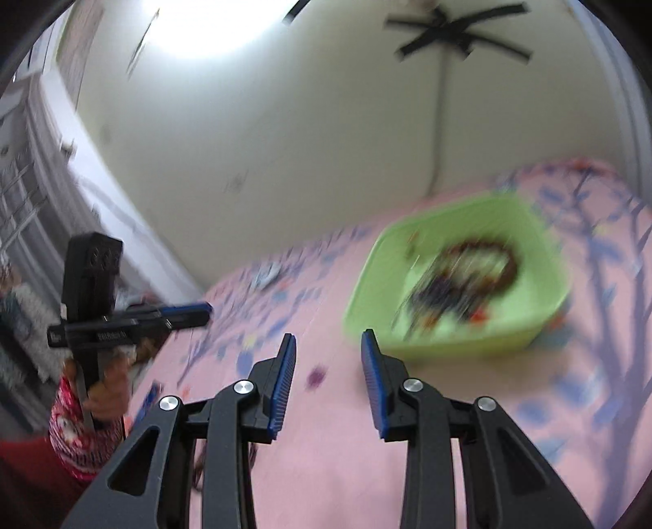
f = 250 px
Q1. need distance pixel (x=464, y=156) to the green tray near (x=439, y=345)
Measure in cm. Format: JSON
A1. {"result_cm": 31.6}

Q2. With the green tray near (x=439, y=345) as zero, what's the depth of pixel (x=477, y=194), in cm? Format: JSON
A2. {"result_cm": 18.4}

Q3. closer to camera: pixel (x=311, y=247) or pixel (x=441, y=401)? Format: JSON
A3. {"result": "pixel (x=441, y=401)"}

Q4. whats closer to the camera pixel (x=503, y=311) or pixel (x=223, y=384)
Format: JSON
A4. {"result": "pixel (x=503, y=311)"}

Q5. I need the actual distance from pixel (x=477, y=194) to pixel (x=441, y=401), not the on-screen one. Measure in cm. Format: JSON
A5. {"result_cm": 36.6}

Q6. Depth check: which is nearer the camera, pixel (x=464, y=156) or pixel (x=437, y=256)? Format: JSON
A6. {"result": "pixel (x=437, y=256)"}

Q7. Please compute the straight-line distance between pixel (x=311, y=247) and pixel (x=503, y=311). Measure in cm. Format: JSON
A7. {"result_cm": 44.0}

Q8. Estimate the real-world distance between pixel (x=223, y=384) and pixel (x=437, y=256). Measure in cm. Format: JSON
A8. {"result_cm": 34.7}

